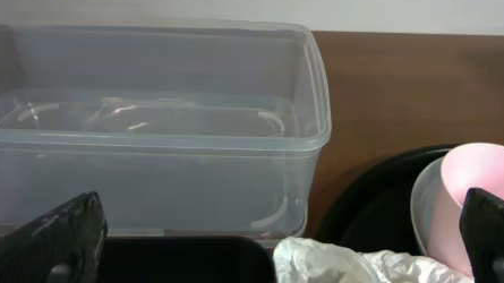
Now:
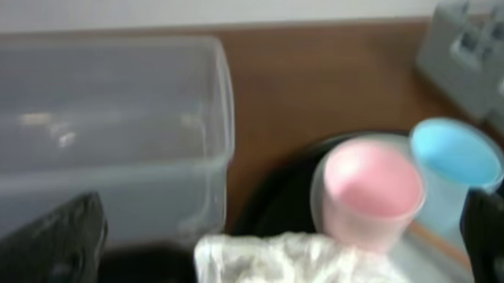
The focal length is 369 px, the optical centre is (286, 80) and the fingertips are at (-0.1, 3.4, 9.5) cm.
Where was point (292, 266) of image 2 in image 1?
out of view
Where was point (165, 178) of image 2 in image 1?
[247, 157]
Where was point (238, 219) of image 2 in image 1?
[318, 231]
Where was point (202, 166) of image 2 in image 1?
[289, 150]
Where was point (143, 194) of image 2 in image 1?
[218, 175]
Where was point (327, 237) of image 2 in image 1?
[438, 262]
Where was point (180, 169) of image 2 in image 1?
[263, 150]
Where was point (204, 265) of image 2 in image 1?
[284, 273]
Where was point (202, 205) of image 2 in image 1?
[279, 206]
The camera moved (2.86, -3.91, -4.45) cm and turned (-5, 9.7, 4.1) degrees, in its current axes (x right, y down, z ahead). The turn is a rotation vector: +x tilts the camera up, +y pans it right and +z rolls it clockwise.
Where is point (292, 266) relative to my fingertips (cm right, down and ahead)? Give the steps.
Same point in image 1: out of view, so can't triangulate
Depth: about 27.8 cm
Right of the camera = (x - centre x) * depth / focal length = (292 - 286) * 27.8 / 369 = 0.5 cm
Down from the camera = (y - centre y) * depth / focal length = (266 - 80) * 27.8 / 369 = 14.0 cm
Offset = (right, down, depth) - fingertips = (0.5, 14.0, 27.8) - (-0.1, 3.4, 9.5) = (0.6, 10.6, 18.3) cm
Is that point where the fingertips would close? no
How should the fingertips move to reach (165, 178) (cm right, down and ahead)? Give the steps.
Same point in image 1: (247, 157)
Lens distortion: small
Without the rotation = (247, 157) rotated by (5, -9.7, -4.1) degrees = (188, 131)
Shift in y = 131 - 178 = -47 px
Pixels from centre = 131 - 80 = 51 px
Depth = (focal length * move down - pixels from centre * move ahead) / shift = (369 * (-3.91) - 51 * (-4.45)) / (-47) = (-1442.79 - (-226.95)) / (-47) = -1215.84 / (-47) = 25.9 cm
Right of the camera = (x - centre x) * depth / focal length = (165 - 286) * 25.9 / 369 = -8.5 cm
Down from the camera = (y - centre y) * depth / focal length = (178 - 80) * 25.9 / 369 = 6.9 cm
Offset = (right, down, depth) - fingertips = (-8.5, 6.9, 25.9) - (-0.1, 3.4, 9.5) = (-8.4, 3.5, 16.4) cm
Is that point where the fingertips would close? no
